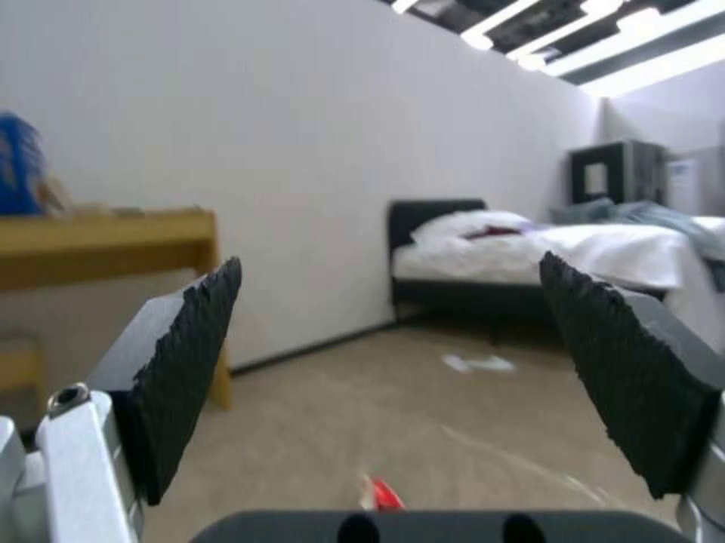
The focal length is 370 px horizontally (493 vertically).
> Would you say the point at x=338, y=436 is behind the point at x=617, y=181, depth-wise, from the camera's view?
No.
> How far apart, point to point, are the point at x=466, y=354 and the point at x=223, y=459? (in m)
1.52 m.
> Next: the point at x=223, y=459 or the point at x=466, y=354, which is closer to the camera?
The point at x=223, y=459.
